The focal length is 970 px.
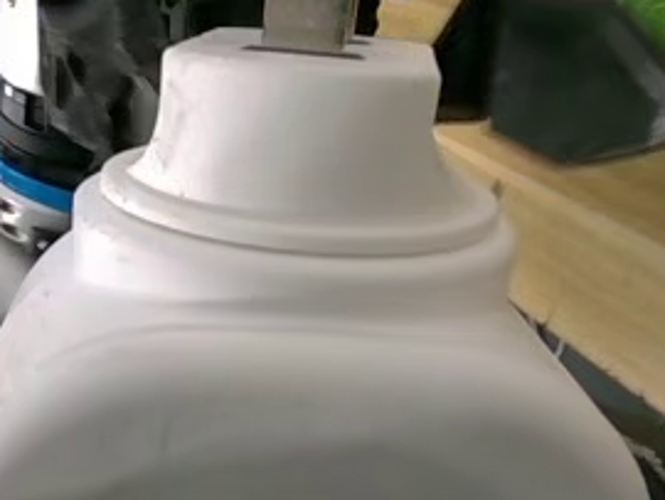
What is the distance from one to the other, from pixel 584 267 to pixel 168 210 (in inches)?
14.45

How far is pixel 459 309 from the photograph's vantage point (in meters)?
0.075

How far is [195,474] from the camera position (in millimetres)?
67

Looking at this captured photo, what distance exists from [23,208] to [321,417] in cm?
31.7

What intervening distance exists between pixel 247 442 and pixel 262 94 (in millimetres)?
25

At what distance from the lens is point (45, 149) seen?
347 mm

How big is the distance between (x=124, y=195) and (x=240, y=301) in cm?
1.4

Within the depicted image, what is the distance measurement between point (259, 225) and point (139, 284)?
0.034 ft

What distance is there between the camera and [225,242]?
2.79 inches

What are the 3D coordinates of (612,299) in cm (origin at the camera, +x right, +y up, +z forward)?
(10.9, -2.1, 40.2)

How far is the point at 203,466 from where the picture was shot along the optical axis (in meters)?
0.067

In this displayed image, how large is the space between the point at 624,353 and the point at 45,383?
0.353 m

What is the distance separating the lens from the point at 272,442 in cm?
6.7

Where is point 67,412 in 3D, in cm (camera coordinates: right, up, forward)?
(-1.8, -1.1, 6.4)

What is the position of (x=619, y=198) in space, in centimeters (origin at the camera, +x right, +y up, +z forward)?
(11.3, 1.9, 41.1)

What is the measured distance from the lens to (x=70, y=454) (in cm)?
6.5

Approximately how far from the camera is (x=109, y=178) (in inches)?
3.08

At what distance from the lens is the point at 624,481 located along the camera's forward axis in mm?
73
